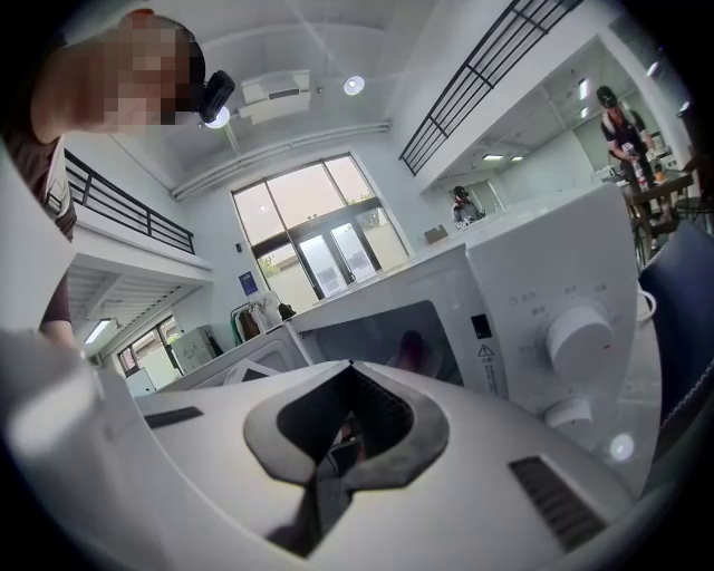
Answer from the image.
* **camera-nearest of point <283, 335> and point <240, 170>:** point <283, 335>
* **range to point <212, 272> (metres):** 3.03
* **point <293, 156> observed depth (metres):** 3.70
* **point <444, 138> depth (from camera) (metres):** 2.83
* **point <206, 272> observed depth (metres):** 2.92
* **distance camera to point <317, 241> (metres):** 3.86
